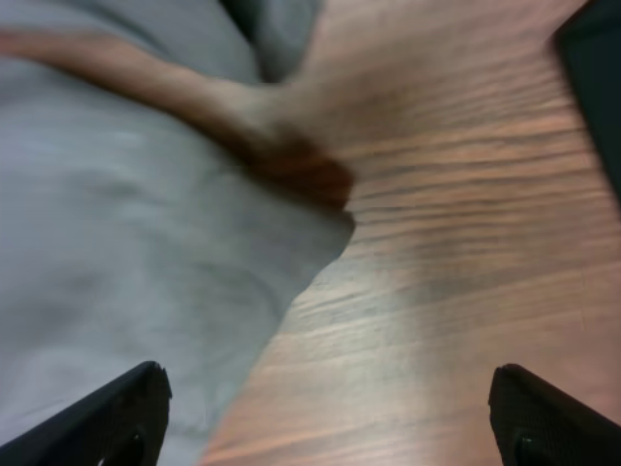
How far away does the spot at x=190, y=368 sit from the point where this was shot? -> 9.3 inches
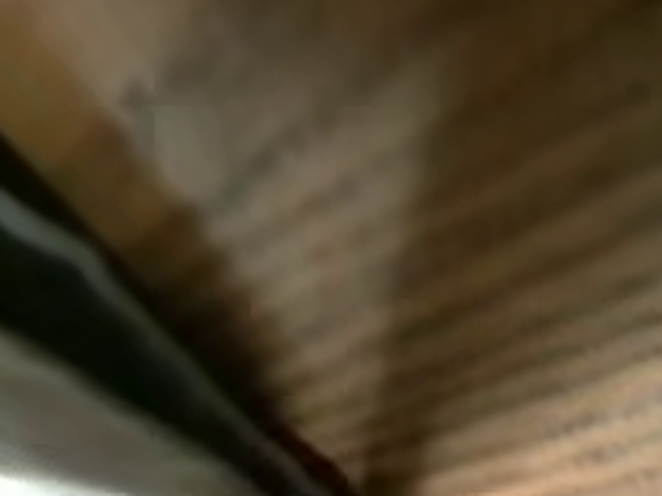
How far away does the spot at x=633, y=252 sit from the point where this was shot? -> 2.0 inches
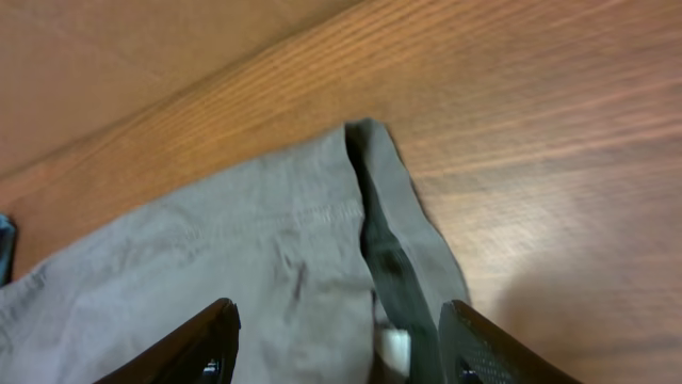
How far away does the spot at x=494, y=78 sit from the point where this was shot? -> 8.4 inches
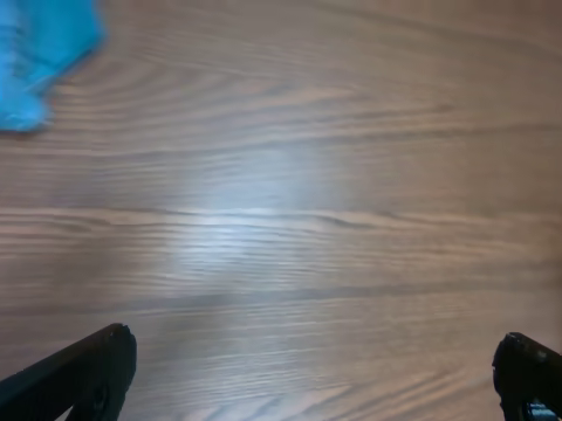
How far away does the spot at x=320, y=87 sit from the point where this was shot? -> 14.4 inches
